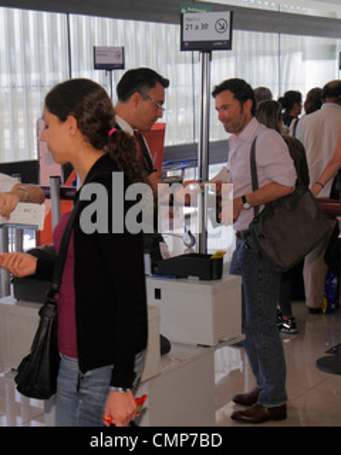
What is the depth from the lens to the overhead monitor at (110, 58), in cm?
811.7
